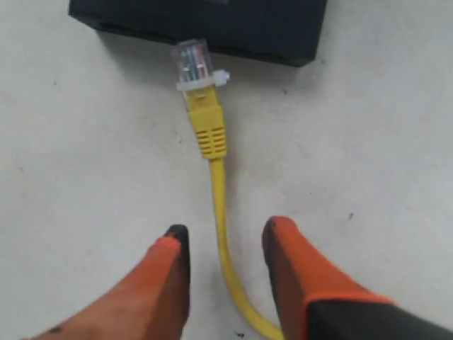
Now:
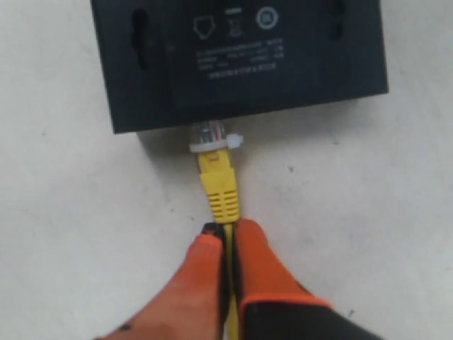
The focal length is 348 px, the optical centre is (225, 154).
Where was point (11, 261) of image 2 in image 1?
[40, 203]
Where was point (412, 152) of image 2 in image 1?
[394, 61]
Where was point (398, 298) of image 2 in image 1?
[393, 197]
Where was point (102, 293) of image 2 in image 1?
[127, 223]
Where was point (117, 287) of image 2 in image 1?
[139, 216]
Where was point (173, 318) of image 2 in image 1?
on the gripper
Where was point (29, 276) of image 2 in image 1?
[58, 215]
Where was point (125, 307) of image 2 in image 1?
[148, 233]
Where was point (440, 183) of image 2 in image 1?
[422, 87]
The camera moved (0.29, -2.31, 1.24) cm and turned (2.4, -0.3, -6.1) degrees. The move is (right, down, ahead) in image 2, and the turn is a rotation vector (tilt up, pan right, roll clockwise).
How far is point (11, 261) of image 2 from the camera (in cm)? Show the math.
Same point in image 1: (40, 203)
Lens distortion: small
Without the rotation = (40, 203) rotated by (-2.4, 0.3, 6.1) degrees = (36, 198)
Shift in y = 198 - 261 = -63 px
Pixels from centre = 198 - 154 = 44 px
Depth = (focal length * move down - pixels from centre * move ahead) / shift = (348 * (-2.31) - 44 * 1.24) / (-63) = (-803.88 - 54.56) / (-63) = -858.44 / (-63) = 13.6 cm
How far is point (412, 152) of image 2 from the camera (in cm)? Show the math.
Same point in image 1: (394, 61)
Lens distortion: small
Without the rotation = (394, 61) rotated by (-2.4, 0.3, 6.1) degrees = (403, 95)
Shift in y = 95 - 152 = -57 px
Pixels from centre = 95 - 154 = -59 px
Depth = (focal length * move down - pixels from centre * move ahead) / shift = (348 * (-2.31) - (-59) * 1.24) / (-57) = (-803.88 - (-73.16)) / (-57) = -730.72 / (-57) = 12.8 cm
